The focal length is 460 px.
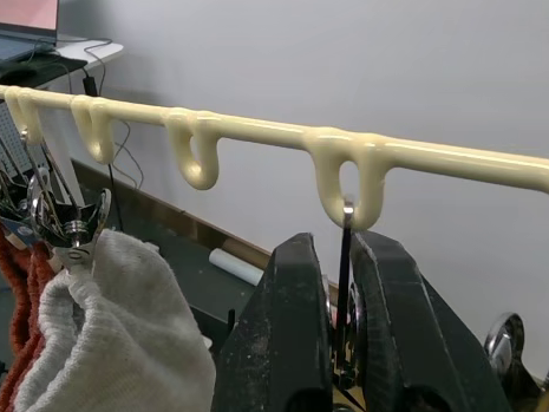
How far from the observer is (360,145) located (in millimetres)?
85

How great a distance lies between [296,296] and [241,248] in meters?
1.216

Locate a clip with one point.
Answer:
[345, 234]

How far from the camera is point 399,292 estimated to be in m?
0.073

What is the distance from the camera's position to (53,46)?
1.096 metres

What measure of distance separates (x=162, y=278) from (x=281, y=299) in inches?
5.58

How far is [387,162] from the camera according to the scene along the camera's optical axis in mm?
84

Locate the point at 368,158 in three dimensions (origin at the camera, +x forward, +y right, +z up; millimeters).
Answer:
(84, 18, 9)

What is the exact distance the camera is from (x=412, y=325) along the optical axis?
0.066m

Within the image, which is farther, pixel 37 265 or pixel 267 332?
pixel 37 265

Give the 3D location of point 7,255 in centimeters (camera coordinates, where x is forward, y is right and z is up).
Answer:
(18.5, -10.6, -2.0)

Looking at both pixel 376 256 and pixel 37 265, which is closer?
pixel 376 256

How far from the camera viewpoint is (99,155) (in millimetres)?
135

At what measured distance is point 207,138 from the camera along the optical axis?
4.09 inches

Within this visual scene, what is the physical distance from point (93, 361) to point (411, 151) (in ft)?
0.387

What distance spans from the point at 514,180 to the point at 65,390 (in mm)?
138

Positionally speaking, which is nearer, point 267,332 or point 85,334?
point 267,332

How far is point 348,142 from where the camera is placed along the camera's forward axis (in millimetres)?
87
